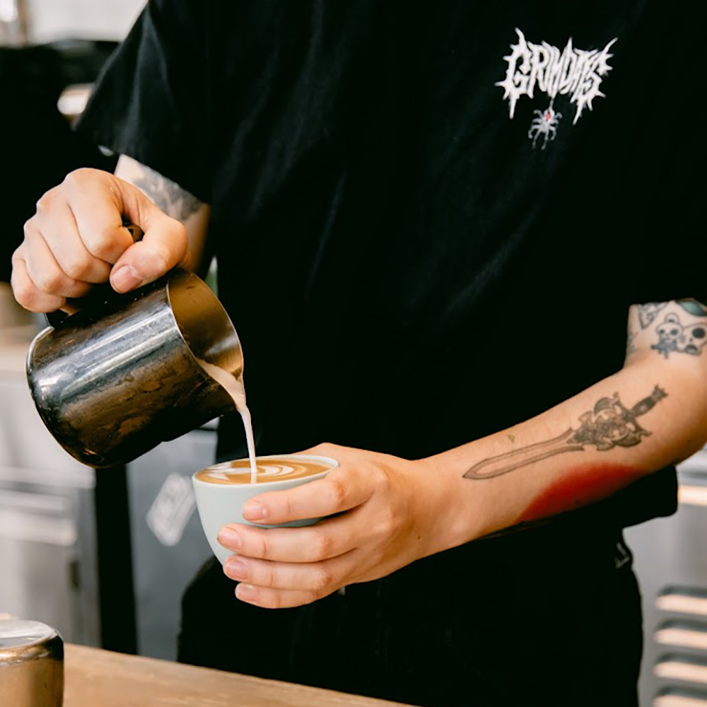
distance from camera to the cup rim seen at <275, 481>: 0.90 meters
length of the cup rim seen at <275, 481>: 0.09 meters
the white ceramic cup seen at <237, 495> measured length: 0.08 meters
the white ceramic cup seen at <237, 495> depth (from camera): 0.89 meters
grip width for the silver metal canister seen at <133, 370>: 0.10 meters
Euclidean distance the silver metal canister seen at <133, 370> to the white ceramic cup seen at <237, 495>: 0.11 meters
